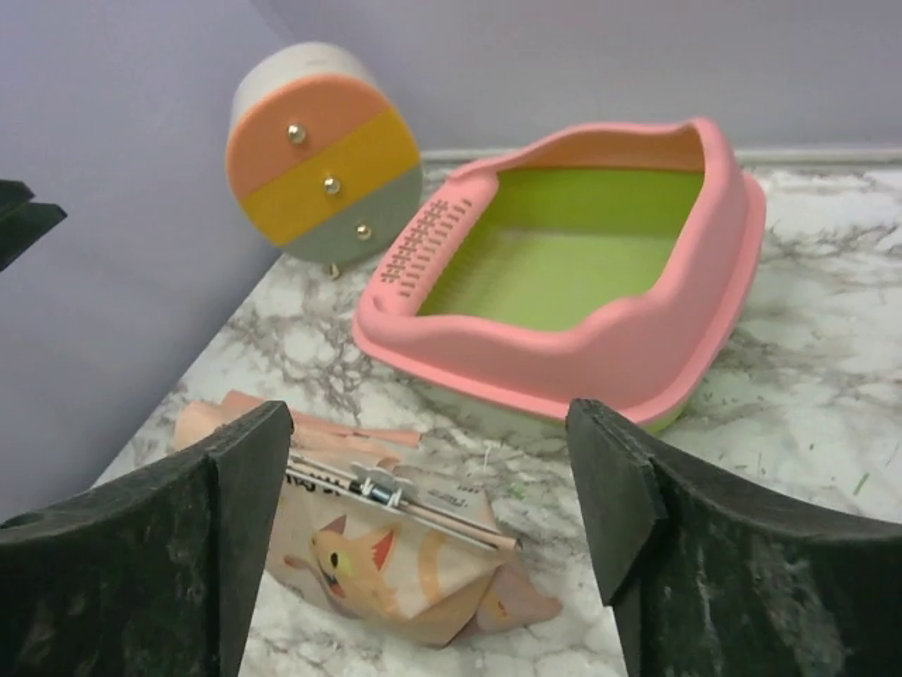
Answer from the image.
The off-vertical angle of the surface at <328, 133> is 3°.
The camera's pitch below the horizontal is 44°.
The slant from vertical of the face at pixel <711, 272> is 12°.
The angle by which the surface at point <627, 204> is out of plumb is 9°.
